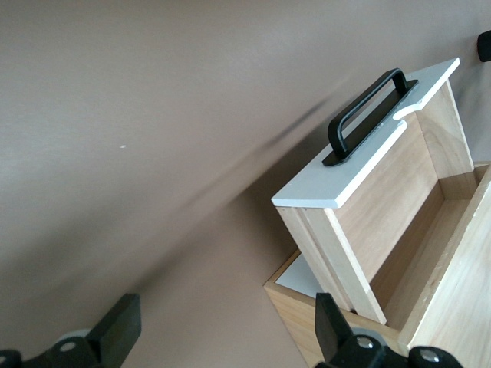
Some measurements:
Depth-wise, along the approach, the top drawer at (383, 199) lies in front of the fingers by 247 millimeters.
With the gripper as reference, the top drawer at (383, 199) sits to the right.
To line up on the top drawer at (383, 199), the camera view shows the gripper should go up.
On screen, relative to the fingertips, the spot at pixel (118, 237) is higher.
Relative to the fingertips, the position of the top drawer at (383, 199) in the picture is higher.
